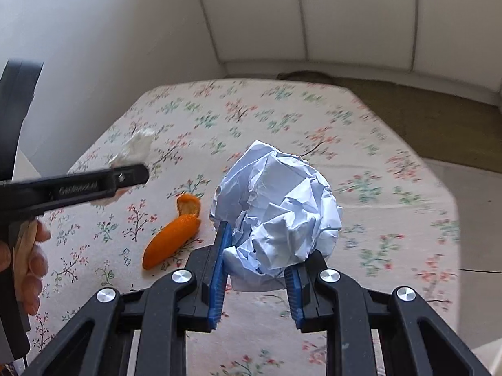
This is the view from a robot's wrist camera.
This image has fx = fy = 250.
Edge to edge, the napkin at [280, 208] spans 0.049 m.
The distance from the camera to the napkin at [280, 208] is 0.103 m.
